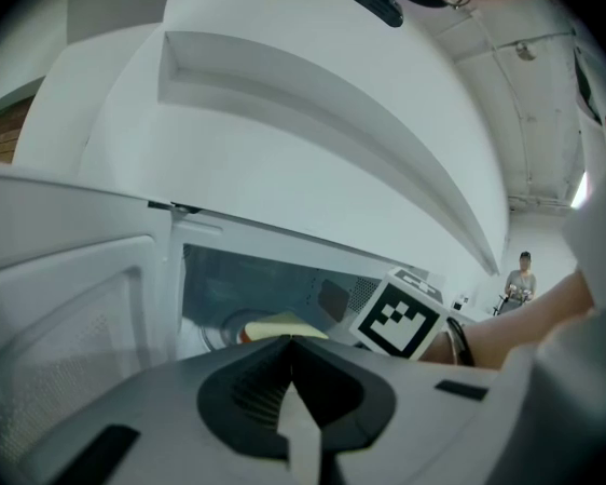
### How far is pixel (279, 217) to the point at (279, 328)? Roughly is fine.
about 334 mm

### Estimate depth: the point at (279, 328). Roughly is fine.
about 261 mm

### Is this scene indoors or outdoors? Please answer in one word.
Indoors

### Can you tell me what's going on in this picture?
A fisheye view over a dark gripper shows an open white appliance that looks like a microwave with a yellowish item inside, an arm next to a cube with a black-and-white marker, and a person standing in the background of a white room.

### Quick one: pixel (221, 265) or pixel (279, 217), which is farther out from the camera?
pixel (279, 217)

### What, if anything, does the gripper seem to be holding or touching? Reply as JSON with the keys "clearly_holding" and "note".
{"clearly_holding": null, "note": "A pale, pointed strip shows between the dark jaws, but it is unclear whether it is a held object or part of the gripper."}

